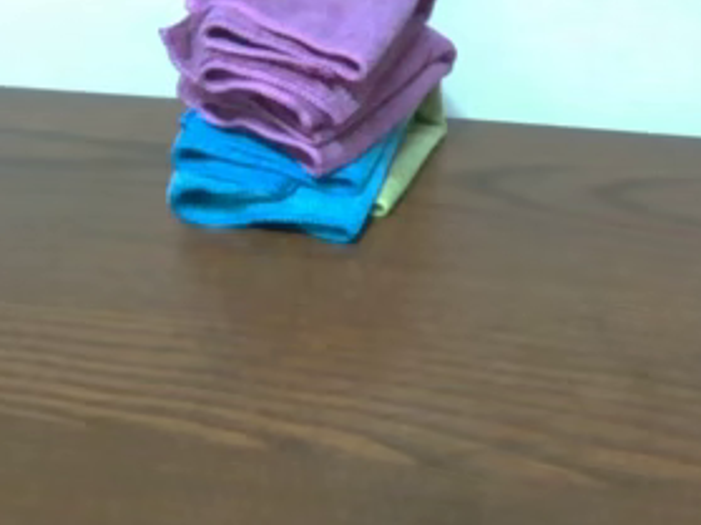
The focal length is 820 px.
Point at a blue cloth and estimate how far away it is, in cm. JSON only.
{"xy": [242, 187], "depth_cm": 45.2}
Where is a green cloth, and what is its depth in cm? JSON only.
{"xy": [398, 179], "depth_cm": 50.2}
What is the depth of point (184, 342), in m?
0.388
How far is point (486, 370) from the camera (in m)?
0.377
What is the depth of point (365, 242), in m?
0.463
